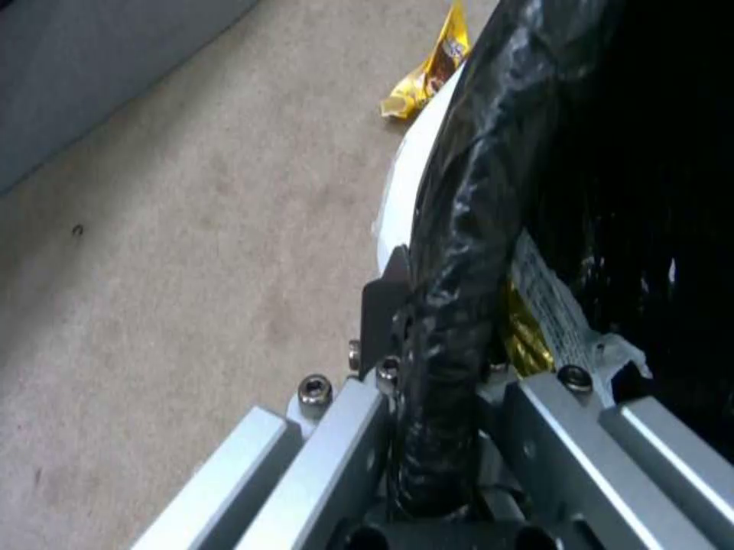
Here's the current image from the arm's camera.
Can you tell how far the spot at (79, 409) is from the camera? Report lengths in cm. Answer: About 46.7 cm.
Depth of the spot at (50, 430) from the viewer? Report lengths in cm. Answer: About 46.1 cm.
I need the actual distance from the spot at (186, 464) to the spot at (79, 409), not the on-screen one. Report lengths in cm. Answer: About 16.1 cm.
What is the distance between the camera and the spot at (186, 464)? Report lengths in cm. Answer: About 43.3 cm.
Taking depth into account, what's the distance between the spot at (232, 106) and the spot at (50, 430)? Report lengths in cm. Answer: About 43.0 cm.
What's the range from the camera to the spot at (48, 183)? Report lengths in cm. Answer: About 59.6 cm.
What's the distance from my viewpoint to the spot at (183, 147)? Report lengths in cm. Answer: About 60.3 cm.
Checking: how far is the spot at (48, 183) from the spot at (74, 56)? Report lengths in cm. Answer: About 16.4 cm.
